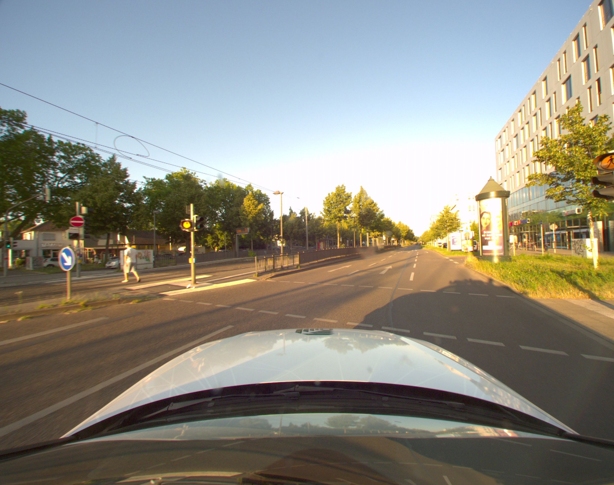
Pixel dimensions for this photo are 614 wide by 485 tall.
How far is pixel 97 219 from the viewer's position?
2385 cm

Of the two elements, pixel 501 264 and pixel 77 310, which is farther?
pixel 501 264

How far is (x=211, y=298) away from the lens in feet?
22.6

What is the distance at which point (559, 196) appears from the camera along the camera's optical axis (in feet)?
34.1

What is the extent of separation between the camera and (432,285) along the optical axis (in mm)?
8546

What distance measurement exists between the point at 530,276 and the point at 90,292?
618 inches

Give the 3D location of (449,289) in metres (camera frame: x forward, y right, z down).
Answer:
(7.77, 4.66, 1.63)

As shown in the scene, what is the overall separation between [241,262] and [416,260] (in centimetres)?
1675

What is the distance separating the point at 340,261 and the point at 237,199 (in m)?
30.1

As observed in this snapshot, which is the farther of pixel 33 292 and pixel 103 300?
pixel 33 292

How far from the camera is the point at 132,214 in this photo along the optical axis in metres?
26.0

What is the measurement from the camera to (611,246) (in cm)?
2323

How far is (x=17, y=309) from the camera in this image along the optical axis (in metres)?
5.38

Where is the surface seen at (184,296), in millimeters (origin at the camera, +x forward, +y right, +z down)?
(7192, -3973, 1711)

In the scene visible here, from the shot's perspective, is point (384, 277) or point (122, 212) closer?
point (384, 277)

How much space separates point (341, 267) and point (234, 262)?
1196 cm

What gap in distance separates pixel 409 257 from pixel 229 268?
20.2 meters

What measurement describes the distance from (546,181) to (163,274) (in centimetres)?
2042

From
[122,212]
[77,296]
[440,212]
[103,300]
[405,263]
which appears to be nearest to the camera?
[103,300]

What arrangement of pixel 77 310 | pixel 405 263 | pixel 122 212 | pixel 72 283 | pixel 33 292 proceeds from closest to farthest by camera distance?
pixel 77 310 → pixel 33 292 → pixel 72 283 → pixel 405 263 → pixel 122 212

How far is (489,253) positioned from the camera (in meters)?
13.9

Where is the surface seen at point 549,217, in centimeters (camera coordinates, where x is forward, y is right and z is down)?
(3333, 3457, -333)

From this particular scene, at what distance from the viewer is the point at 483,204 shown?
46.5 feet
